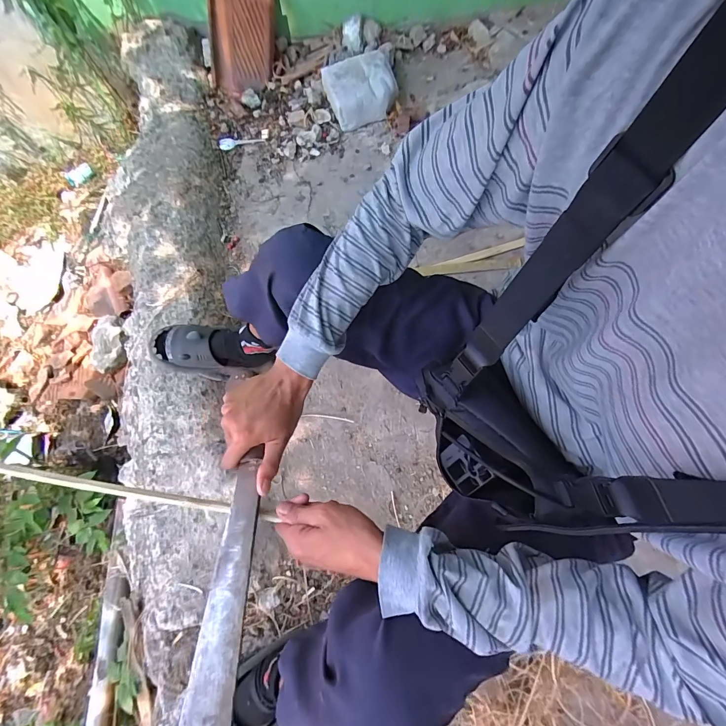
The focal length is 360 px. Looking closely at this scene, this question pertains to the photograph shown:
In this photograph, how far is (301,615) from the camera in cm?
79.6

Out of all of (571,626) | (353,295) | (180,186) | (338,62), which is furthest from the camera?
(338,62)

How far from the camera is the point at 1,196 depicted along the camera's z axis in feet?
5.927

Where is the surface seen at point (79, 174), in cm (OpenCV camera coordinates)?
(-135.8, -90.2, 173.3)

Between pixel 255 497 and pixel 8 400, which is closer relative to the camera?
pixel 255 497

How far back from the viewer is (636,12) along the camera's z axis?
19.4 centimetres

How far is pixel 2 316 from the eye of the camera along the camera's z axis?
1.630 meters

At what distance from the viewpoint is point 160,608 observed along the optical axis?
0.768 m

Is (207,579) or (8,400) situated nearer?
(207,579)

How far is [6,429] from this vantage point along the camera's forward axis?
1.434 metres

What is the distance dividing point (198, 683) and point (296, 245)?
0.473m

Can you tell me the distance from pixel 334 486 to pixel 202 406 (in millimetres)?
383

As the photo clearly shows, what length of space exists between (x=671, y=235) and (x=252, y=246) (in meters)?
1.098

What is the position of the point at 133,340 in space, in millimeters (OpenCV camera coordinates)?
(-644, -63, 1014)

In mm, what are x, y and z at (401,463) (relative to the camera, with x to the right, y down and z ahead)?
(96, 253, 912)

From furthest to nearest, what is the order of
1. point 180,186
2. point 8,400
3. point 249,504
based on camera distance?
point 8,400 > point 180,186 > point 249,504

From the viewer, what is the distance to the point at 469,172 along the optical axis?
332mm

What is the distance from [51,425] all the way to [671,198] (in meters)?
1.868

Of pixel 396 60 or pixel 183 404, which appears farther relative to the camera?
pixel 396 60

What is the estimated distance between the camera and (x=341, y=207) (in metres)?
1.187

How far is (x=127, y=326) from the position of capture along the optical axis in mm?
1067

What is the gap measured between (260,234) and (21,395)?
1213 millimetres

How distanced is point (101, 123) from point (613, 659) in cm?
242.9
